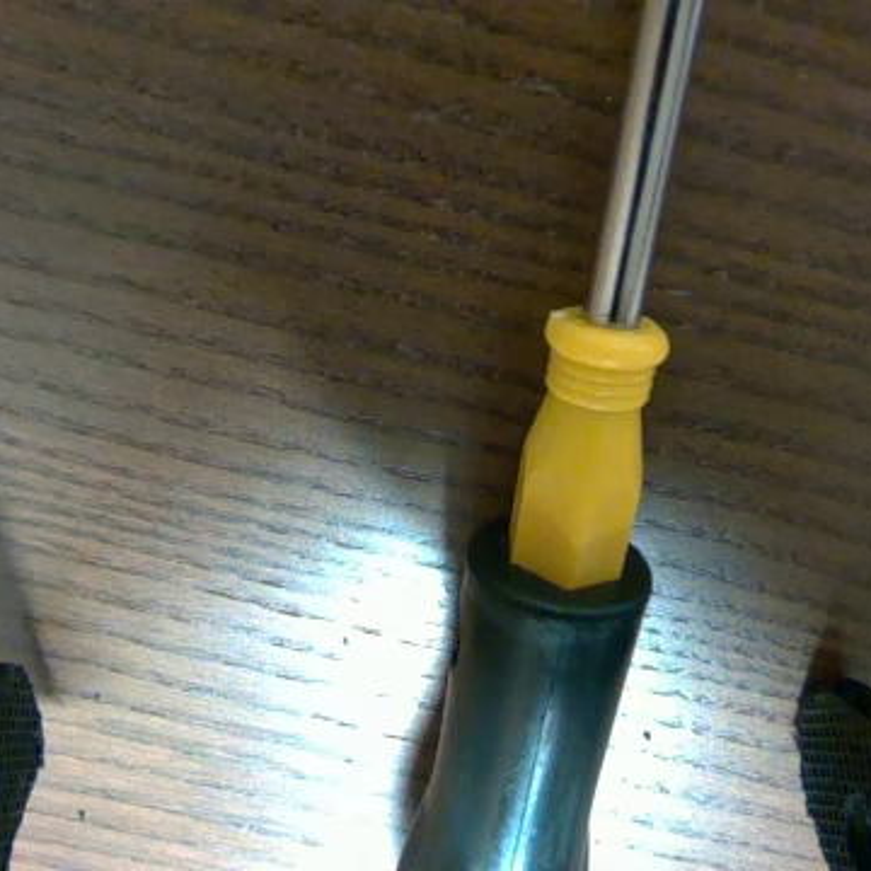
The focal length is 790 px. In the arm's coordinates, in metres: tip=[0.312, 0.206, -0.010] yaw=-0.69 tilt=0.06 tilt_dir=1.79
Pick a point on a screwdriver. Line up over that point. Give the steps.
Screwdriver: at (557, 577)
Going straight down, the gripper lands at: (418, 713)
Gap right in the picture: about 0.013 m
Gap up in the picture: about 0.028 m
Picture right, in the arm's axes = (cos(yaw), sin(yaw)) = (cos(-0.69), sin(-0.69)) = (0.771, -0.637)
Picture up, in the arm's axes = (-sin(yaw), cos(yaw)) = (0.637, 0.771)
Move = gap right * picture right + gap up * picture up = 0.013 * (0.771, -0.637) + 0.028 * (0.637, 0.771) = (0.028, 0.013) m
Target = tip + move = (0.312, 0.206) + (0.028, 0.013) = (0.340, 0.219) m
Length of the move = sqrt(0.028^2 + 0.013^2) = 0.031 m
Lined up before moving (within 0.02 m)? 0.031 >= 0.02, so no
